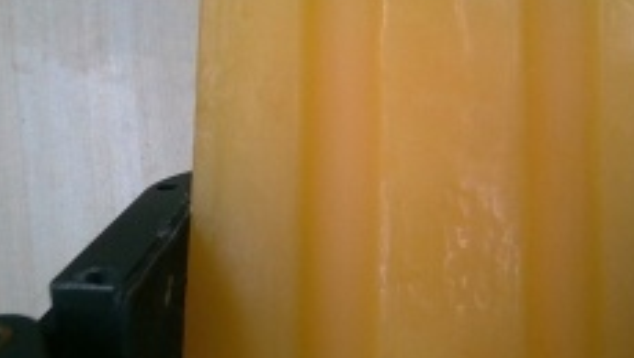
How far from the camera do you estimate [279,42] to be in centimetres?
7.8

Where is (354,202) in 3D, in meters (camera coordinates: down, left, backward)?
(0.003, -0.005, -0.076)

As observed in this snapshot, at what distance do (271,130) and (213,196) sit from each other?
0.01m

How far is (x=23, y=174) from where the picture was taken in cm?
23.2

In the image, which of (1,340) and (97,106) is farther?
(97,106)

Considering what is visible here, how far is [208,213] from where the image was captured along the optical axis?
0.08m

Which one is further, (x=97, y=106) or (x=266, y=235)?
(x=97, y=106)

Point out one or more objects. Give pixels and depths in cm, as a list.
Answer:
- ribbed orange block (447, 202): 7.4 cm

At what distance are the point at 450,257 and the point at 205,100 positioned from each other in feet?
0.12

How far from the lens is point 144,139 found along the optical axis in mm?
232

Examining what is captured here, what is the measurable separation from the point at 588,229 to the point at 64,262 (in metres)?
0.20

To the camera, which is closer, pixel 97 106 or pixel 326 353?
pixel 326 353

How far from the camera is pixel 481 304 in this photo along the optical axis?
0.238ft

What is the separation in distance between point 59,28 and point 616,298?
0.23 metres

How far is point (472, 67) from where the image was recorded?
0.07m

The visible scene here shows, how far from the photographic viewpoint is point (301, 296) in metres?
0.08

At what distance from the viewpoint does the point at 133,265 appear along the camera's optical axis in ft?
0.23

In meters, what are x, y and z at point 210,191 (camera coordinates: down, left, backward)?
(0.002, 0.013, -0.079)
